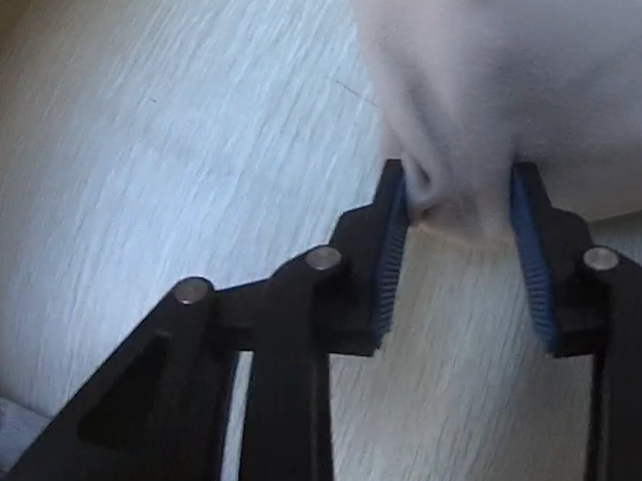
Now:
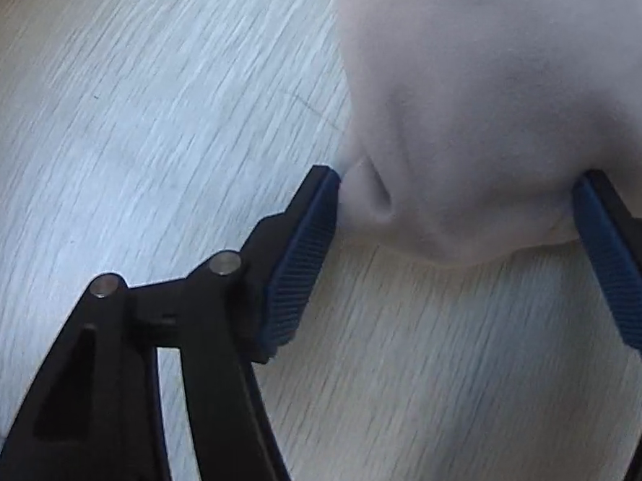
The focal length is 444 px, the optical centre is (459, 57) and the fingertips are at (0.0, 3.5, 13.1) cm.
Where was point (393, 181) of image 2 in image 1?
[430, 167]
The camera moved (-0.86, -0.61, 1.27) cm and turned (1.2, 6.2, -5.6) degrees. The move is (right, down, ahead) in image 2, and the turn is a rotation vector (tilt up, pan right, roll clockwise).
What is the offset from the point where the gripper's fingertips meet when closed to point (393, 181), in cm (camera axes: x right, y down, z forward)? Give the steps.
Match in image 1: (430, 167)
Lens distortion: too large to triangulate
Depth ≈ 11.2 cm
Right of the camera = (x − centre x) × depth / focal length = (393 − 459) × 11.2 / 444 = -1.7 cm
Down from the camera = (y − centre y) × depth / focal length = (181 − 57) × 11.2 / 444 = 3.1 cm
Offset = (right, down, depth) − fingertips = (-1.7, 3.1, 11.2) − (0.0, 3.5, 13.1) = (-1.7, -0.4, -1.9) cm
If I closed now, would that point be between the fingertips? yes
